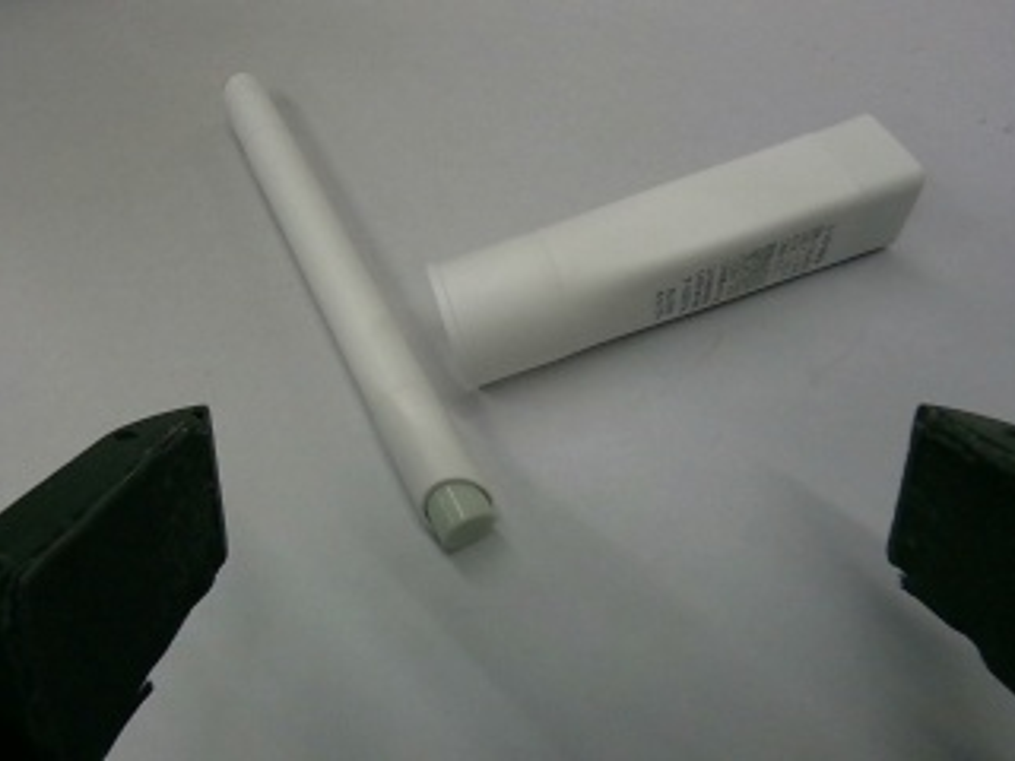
Moving sideways, through which edge could the short white tube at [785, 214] leave the frame only after the longer trip: left or right? Format: JSON -> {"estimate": "left"}
If you covered the half of the photo that does show the short white tube, which half would stay visible, left or right? Format: JSON -> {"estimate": "left"}
